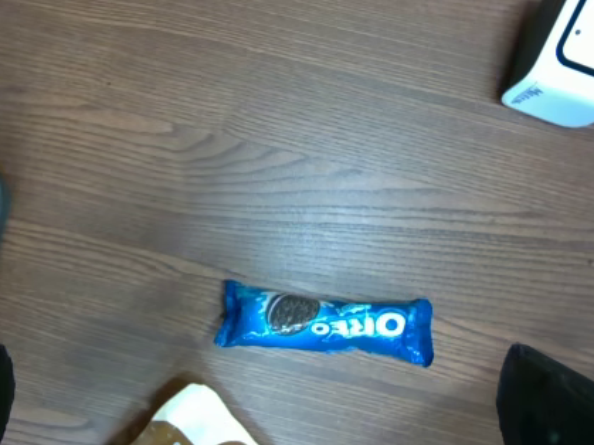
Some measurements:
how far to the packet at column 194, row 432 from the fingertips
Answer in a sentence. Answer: Distance is 34.5 cm.
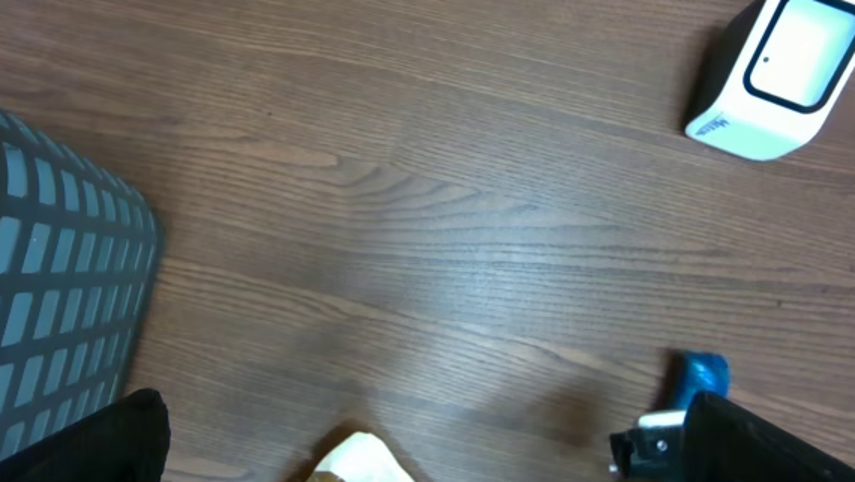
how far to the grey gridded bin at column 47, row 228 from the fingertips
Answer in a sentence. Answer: Distance is 24.1 cm.
